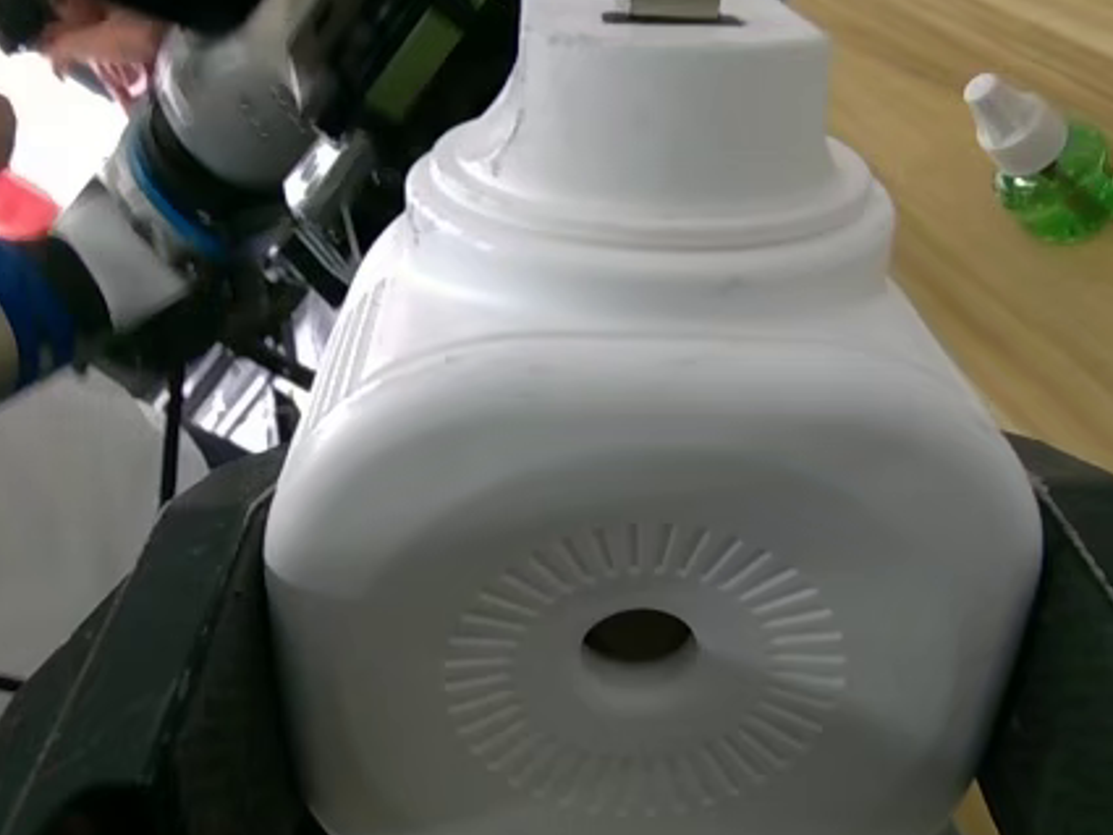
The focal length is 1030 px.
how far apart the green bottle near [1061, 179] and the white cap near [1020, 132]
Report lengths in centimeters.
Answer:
2.7 cm
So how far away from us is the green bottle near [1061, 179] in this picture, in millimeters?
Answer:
390 mm
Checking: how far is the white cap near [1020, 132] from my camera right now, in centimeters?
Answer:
38.2 cm
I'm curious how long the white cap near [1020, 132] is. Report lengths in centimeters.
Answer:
4.4 cm
